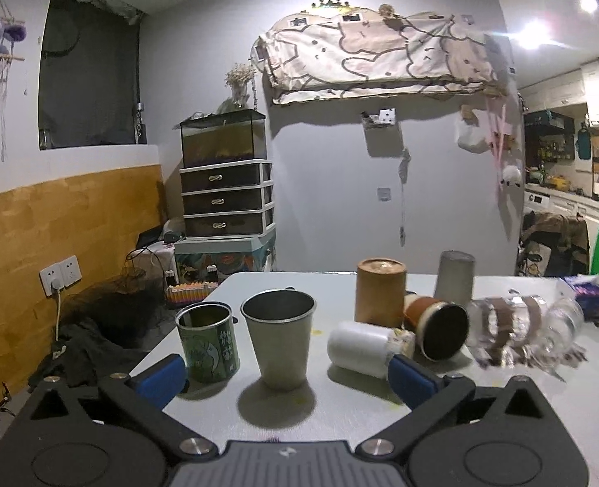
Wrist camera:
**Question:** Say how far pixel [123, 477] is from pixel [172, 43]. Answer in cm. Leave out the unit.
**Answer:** 162.8

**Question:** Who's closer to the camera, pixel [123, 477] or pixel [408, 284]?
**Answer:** pixel [123, 477]

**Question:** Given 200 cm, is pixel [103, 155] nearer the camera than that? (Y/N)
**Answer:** Y

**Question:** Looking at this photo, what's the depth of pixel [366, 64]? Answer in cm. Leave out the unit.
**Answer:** 104.1

